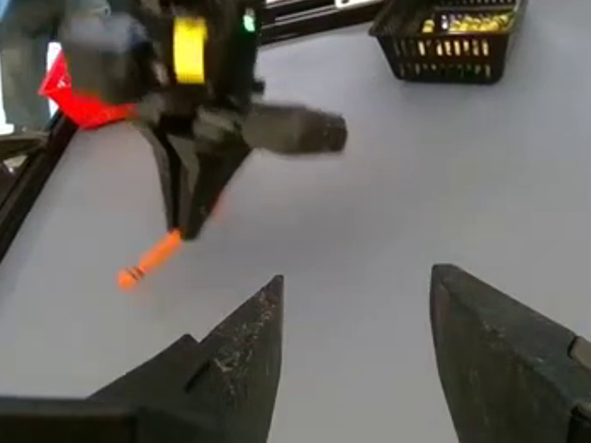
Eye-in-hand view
which of the spot at pixel (396, 425) and the spot at pixel (437, 284) does the camera see from farther away
1: the spot at pixel (396, 425) 2: the spot at pixel (437, 284)

1

Tell me whether the spot at pixel (340, 221) is closer to the camera than the spot at pixel (552, 442).
1: No 2: Yes

1

Distance of the spot at pixel (226, 55) from the lens?
1: 147.9 centimeters 2: 28.3 centimeters 3: 85.2 centimeters 4: 49.1 centimeters

2

How far away does the spot at pixel (503, 335) sit from the point where this was shot?
1: 13.0 centimeters 2: 7.4 centimeters 3: 22.7 centimeters 4: 4.2 centimeters

2

From the camera, how far is the spot at pixel (7, 172)?
1: 32.4 centimeters 2: 50.7 centimeters

2

What is the distance between the spot at pixel (340, 221) and the spot at pixel (226, 55), measured point to point?
1: 25.8 centimeters 2: 13.4 centimeters 3: 95.1 centimeters 4: 49.5 centimeters

2

